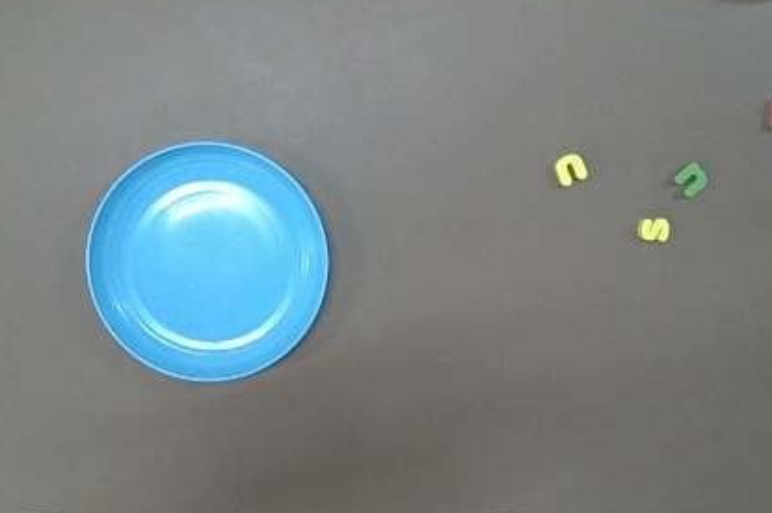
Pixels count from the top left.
The physical width of the blue plate at <209, 263> comes out to twenty centimetres.
The blue plate at <209, 263> has a depth from the camera of sixty-one centimetres.
